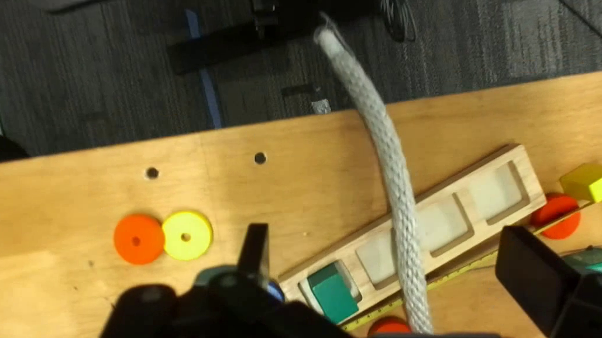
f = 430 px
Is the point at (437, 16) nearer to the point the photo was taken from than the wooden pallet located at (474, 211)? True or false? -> False
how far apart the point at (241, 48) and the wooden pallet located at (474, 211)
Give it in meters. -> It comes to 0.938m.
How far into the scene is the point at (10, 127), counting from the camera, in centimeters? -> About 114.0cm.
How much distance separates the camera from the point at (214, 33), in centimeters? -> Close to 114.0cm.
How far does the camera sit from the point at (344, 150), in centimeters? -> 32.2cm, roughly.
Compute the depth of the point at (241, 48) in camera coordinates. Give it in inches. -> Depth: 45.2in.
